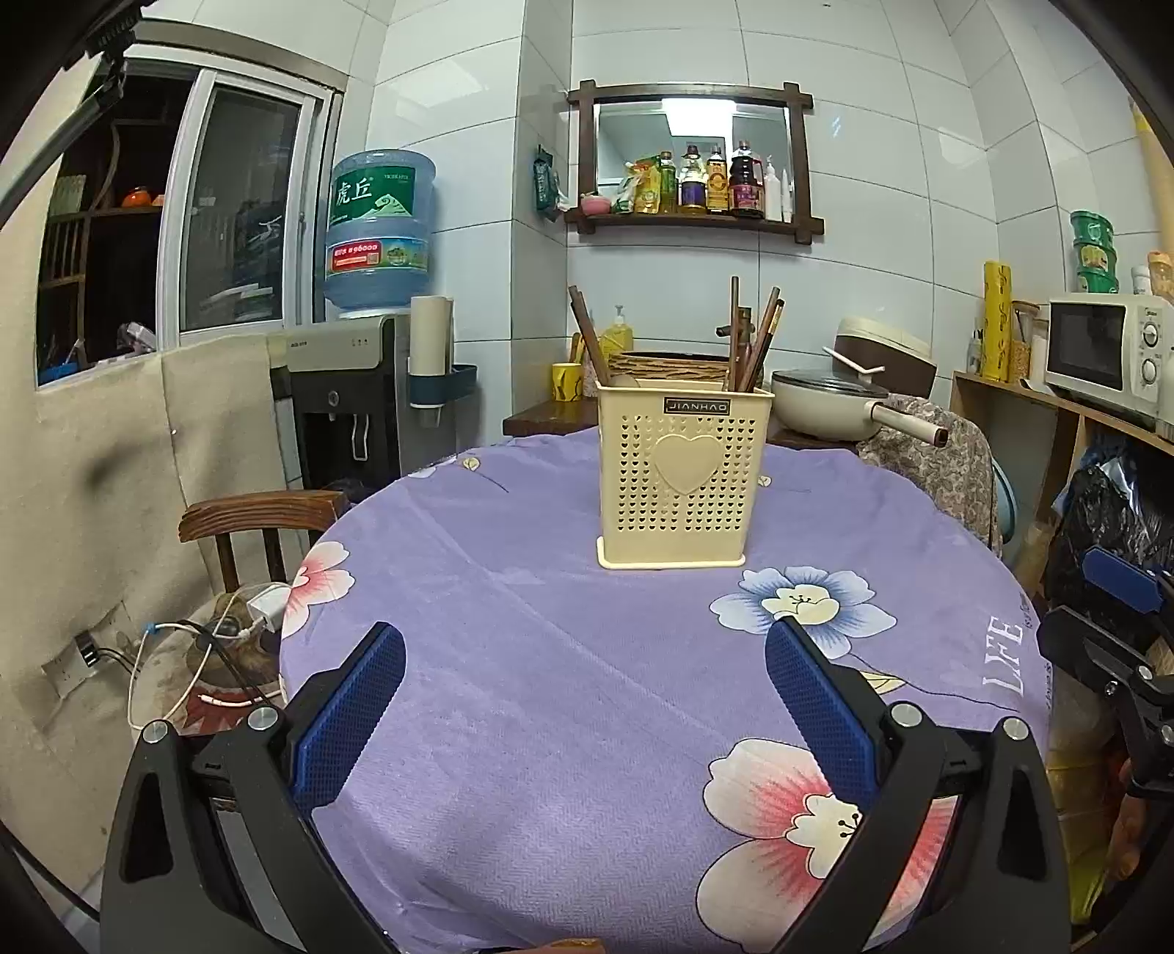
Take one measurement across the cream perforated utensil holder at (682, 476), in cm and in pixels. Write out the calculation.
Actual size ~ 13.3 cm
Edge pixels: (600, 473), (759, 474)
Size in pixels = sqrt((759 - 600)**2 + (474 - 473)**2) = 159 px
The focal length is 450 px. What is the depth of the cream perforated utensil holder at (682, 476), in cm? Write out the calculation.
Depth = focal length * actual size / size in pixels = 450 * 13.3 / 159 = 37.6 cm
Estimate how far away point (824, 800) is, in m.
0.158
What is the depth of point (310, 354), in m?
0.838
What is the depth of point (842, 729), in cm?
6.7
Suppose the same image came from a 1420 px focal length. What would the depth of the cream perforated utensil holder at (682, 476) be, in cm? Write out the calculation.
Depth = focal length * actual size / size in pixels = 1420 * 13.3 / 159 = 118.8 cm
